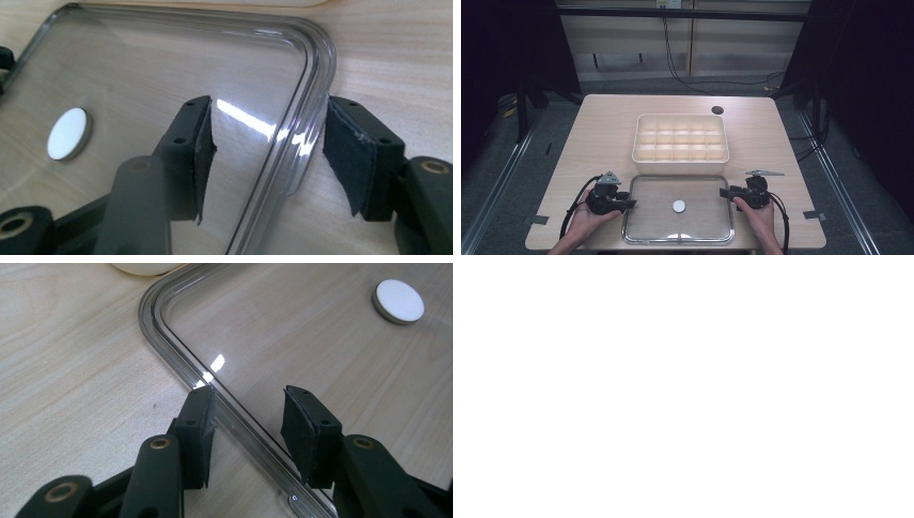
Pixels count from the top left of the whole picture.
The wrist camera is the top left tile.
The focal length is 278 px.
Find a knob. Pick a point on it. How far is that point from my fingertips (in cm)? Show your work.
Where the fingertips would meet: at (266, 118), depth ≈ 11.2 cm
Knob: at (67, 134), depth ≈ 17.7 cm
Forward = object depth − fingertip depth = 17.7 − 11.2 = 6.5 cm
Right of the fingertips ≈ -12.2 cm
Down from the fingertips ≈ 1.5 cm
Distance = √(forward² + right² + down²) = √(6.5² + (-12.2)² + 1.5²) = 13.9 cm
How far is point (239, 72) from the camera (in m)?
0.145
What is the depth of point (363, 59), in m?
0.119
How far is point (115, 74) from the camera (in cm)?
19.3
